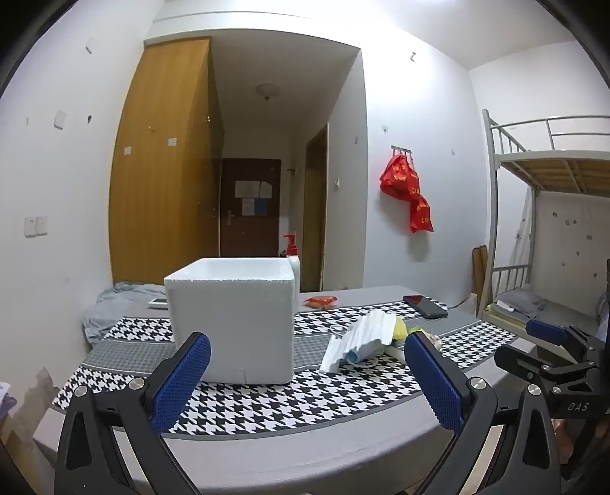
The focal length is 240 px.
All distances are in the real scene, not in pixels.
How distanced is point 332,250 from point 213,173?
1.960m

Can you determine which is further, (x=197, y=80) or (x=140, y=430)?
(x=197, y=80)

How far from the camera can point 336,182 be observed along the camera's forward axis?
2.095 metres

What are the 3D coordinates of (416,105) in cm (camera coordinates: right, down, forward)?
(96.2, -140.5, 153.9)

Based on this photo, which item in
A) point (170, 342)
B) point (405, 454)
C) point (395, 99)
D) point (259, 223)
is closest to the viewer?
point (405, 454)

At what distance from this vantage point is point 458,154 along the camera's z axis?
1.750 m

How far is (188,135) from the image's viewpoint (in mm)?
1328

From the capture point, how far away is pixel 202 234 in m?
2.285

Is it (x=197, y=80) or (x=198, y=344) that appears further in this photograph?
(x=197, y=80)

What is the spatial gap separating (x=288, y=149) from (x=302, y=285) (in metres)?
2.468

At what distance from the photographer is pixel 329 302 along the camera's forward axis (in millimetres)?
627

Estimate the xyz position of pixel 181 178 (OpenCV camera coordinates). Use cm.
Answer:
(-82.7, -57.2, 131.8)

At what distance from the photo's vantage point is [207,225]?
2.572 metres

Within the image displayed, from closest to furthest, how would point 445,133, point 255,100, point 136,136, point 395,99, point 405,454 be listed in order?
point 405,454, point 136,136, point 395,99, point 445,133, point 255,100

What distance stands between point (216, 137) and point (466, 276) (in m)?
3.449

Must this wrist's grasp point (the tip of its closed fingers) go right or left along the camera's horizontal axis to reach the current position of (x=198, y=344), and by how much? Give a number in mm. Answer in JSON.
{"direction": "left", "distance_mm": 49}

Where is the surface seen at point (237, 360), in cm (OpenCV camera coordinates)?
(-9.6, 13.2, 29.7)

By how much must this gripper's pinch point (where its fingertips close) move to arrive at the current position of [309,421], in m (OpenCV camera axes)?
(0.003, 0.158, 0.114)

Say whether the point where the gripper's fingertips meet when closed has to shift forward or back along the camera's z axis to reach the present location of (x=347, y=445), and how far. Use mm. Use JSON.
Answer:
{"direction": "forward", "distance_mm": 72}

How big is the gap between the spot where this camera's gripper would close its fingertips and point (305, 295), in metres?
0.610

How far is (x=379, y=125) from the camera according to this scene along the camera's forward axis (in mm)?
1493

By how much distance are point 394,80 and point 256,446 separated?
231.5cm

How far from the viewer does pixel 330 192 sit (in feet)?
7.325

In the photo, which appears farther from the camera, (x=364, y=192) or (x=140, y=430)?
(x=364, y=192)

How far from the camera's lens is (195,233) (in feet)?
6.289

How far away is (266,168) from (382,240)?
116.09 inches

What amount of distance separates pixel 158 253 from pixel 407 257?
6.064ft
